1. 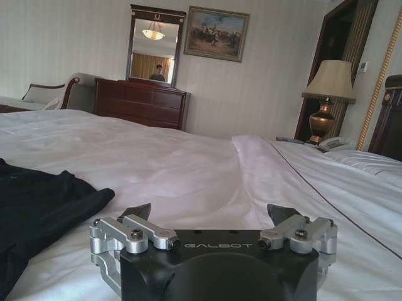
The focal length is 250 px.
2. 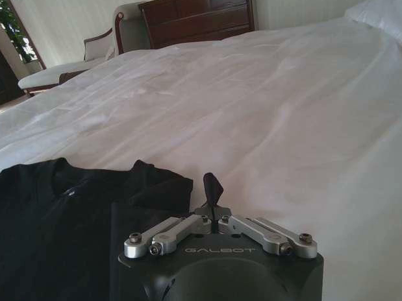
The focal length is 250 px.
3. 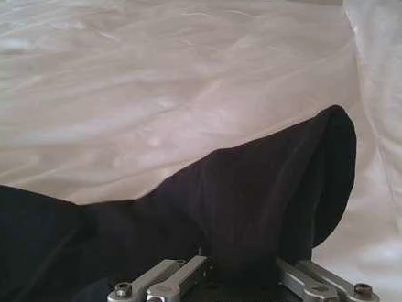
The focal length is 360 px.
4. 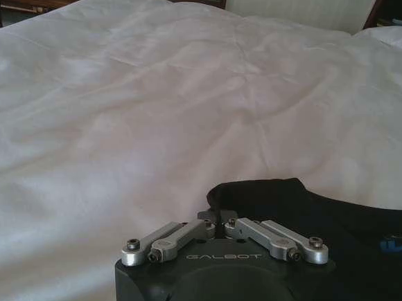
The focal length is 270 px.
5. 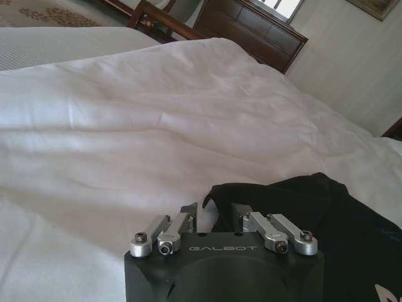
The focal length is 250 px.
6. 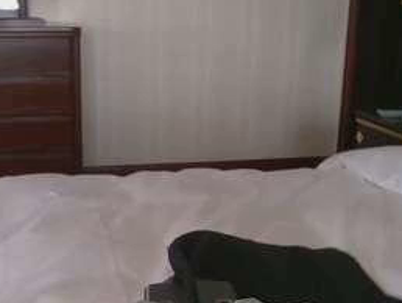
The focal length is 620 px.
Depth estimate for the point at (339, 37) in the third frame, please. around 0.90 metres
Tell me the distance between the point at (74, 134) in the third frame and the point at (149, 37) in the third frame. around 0.41 metres
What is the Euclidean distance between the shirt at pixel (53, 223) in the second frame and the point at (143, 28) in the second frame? around 3.05 metres
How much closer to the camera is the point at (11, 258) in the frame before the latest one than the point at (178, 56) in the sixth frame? 3.27 metres
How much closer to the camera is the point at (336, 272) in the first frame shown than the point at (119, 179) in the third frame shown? 0.09 metres
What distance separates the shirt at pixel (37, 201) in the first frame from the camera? around 0.46 metres
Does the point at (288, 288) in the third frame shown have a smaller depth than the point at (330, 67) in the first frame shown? yes
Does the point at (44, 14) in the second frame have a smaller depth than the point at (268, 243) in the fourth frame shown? no
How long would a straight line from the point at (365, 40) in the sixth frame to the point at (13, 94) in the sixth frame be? around 1.97 metres
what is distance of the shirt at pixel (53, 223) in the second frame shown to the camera around 0.30 metres
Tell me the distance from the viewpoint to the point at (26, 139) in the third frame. around 0.46 metres
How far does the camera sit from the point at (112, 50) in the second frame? around 2.87 metres
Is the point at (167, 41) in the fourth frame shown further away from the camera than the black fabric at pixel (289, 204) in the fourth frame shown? yes
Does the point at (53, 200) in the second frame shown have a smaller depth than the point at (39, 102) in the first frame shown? yes
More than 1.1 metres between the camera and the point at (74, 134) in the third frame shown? no
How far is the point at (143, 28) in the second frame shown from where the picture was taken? around 2.91 metres
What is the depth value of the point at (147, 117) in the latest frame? around 3.44 metres
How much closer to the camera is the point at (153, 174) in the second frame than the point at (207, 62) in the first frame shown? 3.04 metres
